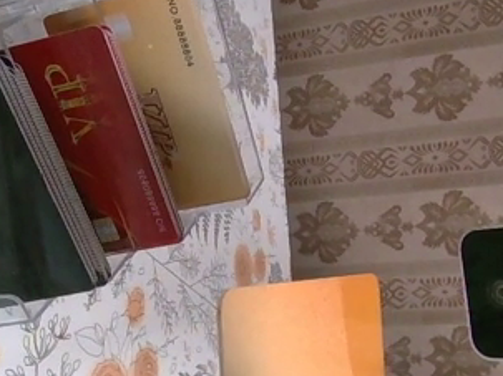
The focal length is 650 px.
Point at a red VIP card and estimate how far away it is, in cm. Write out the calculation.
Position in the image: (77, 77)
Opposite edges: (56, 35), (157, 246)
Span in pixels = √((157 - 56)² + (246 - 35)²) = 234 px
True span ≈ 8.6 cm
Depth = focal length × true span / span in pixels = 650 × 8.6 / 234 = 23.9 cm
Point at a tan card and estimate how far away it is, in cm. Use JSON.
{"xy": [155, 20], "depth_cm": 22.7}
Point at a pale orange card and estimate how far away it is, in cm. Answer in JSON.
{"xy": [302, 368], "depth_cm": 10.1}
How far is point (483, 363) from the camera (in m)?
0.66
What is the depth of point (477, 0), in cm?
64.7
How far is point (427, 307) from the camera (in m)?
0.68
